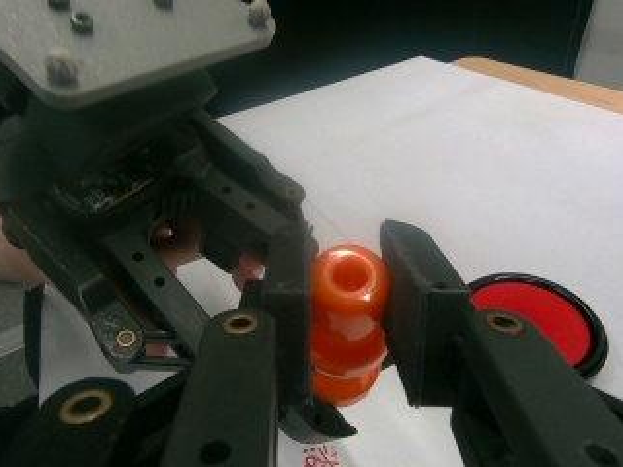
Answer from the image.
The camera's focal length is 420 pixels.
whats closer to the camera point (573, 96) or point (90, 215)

Point (90, 215)

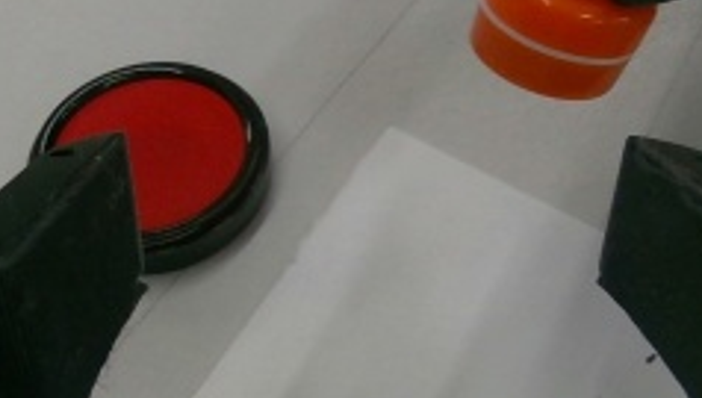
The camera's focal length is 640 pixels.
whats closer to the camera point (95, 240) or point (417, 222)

Point (95, 240)

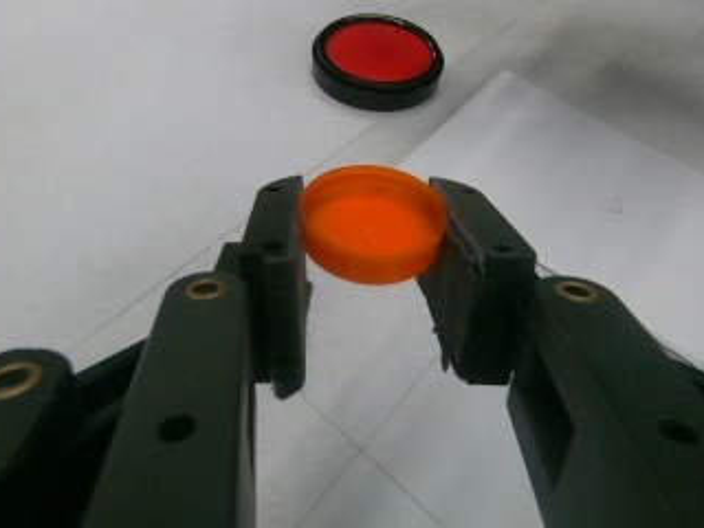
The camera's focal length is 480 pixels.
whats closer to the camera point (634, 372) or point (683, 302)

Point (634, 372)

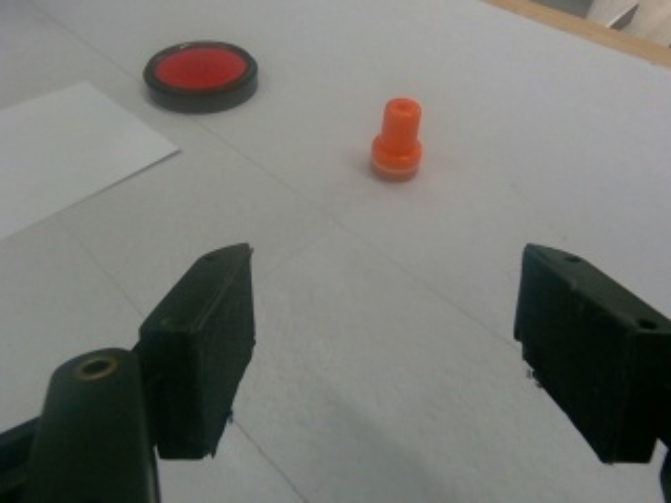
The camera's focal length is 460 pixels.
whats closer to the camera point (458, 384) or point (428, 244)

Point (458, 384)

